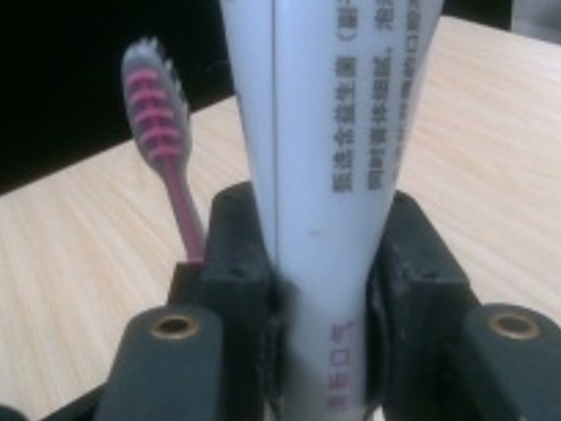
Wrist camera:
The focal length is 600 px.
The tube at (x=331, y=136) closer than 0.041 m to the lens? No.
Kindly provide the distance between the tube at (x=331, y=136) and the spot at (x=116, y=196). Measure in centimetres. 37.8 cm.
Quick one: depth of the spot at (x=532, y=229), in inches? 13.1 in.
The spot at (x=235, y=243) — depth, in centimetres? 8.3 cm.
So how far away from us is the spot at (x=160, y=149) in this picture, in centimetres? 13.4 cm.
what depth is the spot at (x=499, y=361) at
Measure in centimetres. 6.6 cm.
